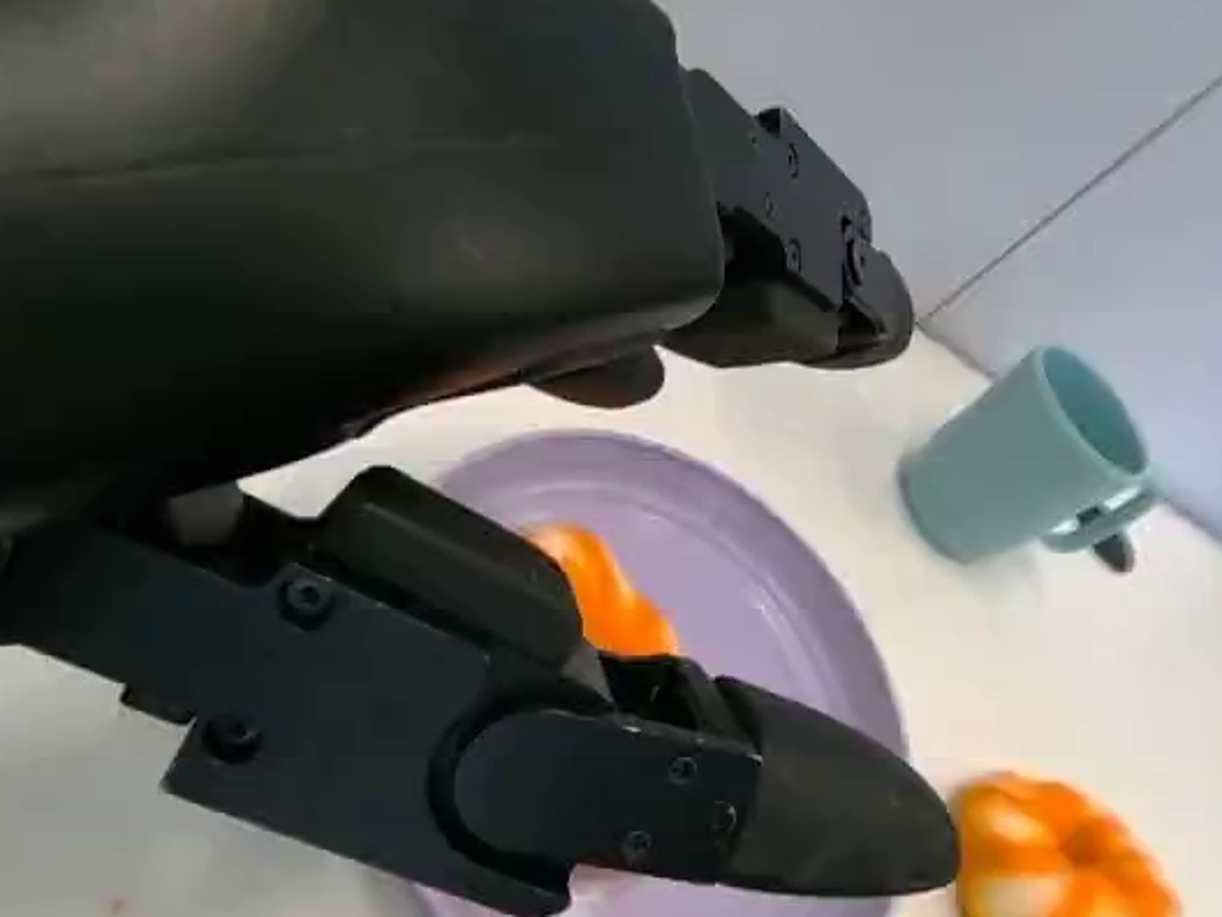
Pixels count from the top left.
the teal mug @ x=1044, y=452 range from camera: 40.3 centimetres
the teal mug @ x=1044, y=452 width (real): 11.1 centimetres
